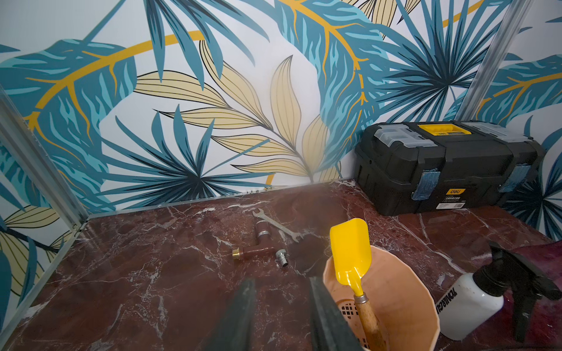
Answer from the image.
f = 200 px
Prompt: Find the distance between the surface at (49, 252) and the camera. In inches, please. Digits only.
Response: 17.9

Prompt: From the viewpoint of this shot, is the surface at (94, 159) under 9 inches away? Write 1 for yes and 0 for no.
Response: 0

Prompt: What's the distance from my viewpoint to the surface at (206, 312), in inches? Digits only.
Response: 13.4

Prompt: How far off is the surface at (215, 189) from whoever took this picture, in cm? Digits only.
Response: 59.4

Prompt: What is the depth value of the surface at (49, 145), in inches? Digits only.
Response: 17.0

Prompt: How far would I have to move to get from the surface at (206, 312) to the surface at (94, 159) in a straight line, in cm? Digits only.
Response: 42.8

